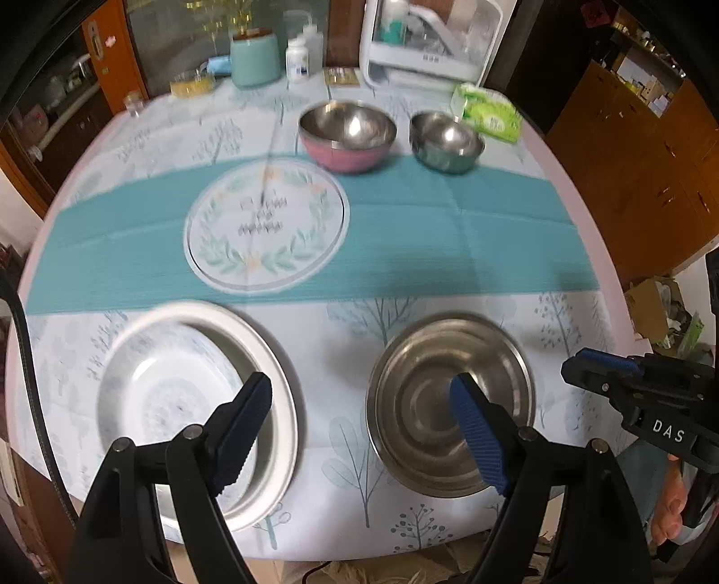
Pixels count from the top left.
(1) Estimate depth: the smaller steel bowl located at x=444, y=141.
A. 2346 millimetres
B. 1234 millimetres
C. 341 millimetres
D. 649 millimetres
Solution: C
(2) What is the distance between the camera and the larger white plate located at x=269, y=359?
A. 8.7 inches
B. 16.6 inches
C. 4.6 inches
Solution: A
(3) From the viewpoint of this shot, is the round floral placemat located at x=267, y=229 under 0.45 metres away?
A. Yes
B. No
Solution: A
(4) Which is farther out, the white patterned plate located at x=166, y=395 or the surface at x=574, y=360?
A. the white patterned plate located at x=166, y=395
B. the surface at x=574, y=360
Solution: A
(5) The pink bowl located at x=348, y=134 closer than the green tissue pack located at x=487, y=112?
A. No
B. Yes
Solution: B
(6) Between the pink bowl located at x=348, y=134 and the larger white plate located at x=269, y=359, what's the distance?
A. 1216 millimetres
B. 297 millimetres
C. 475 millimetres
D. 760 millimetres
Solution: B
